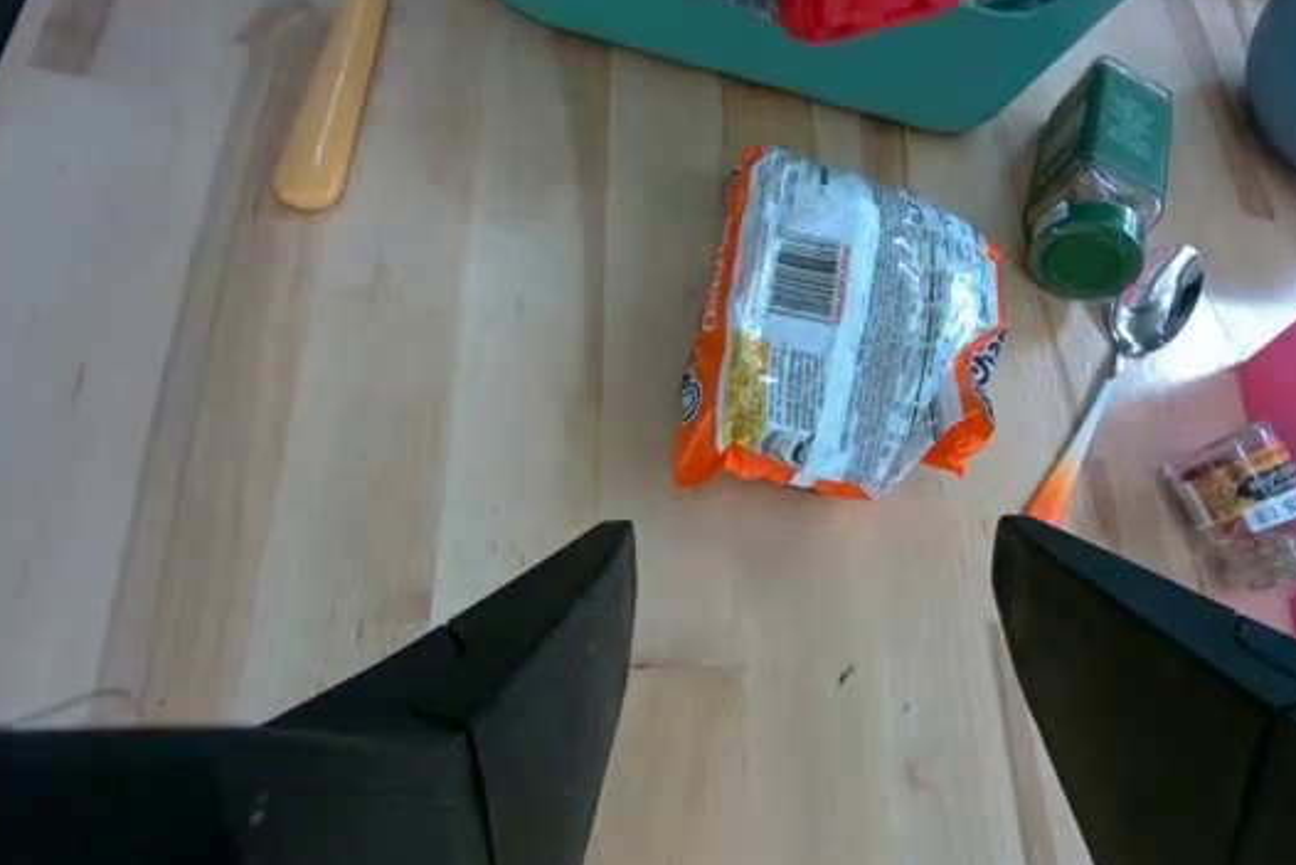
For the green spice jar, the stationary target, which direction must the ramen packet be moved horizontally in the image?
Right

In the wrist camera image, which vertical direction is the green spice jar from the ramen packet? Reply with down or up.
Up

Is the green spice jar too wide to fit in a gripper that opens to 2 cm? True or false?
True

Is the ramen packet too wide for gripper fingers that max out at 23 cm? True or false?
False

